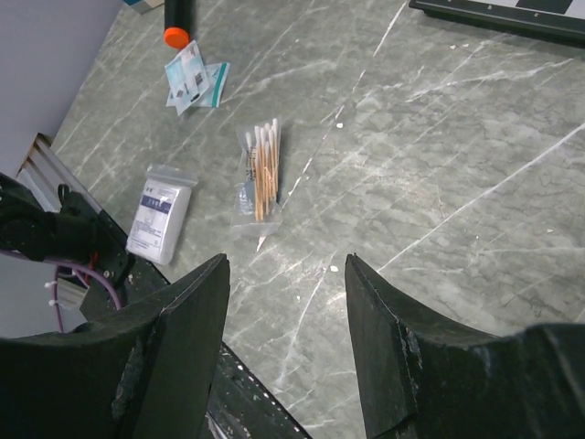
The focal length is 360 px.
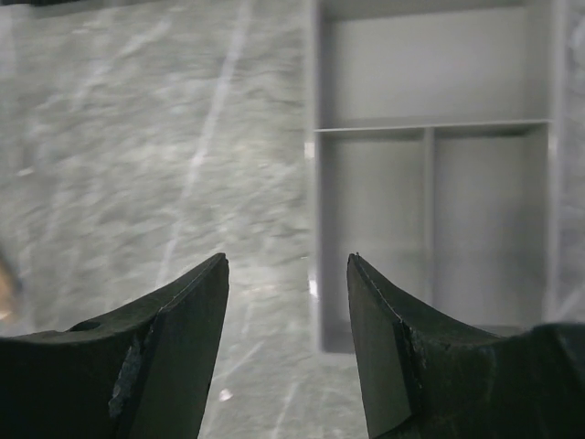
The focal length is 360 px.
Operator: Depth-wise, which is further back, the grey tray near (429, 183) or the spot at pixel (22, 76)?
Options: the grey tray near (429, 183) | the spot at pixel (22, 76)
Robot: the spot at pixel (22, 76)
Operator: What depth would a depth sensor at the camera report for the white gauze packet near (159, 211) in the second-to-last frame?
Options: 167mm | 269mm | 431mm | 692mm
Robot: 431mm
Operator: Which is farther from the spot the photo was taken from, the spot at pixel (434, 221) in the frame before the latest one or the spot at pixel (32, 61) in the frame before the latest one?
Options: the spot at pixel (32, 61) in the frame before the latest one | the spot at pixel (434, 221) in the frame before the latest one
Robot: the spot at pixel (32, 61) in the frame before the latest one
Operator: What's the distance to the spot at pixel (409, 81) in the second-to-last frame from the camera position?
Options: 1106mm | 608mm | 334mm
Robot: 334mm
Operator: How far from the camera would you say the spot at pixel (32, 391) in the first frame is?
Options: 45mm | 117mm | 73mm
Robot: 45mm
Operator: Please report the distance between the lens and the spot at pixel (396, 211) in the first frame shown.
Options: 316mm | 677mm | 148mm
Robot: 316mm
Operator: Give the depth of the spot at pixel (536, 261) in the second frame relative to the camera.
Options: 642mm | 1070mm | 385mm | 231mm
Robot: 231mm
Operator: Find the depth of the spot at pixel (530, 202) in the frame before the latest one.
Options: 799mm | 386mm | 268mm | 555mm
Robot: 268mm
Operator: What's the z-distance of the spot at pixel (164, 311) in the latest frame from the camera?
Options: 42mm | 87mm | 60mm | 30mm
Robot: 87mm
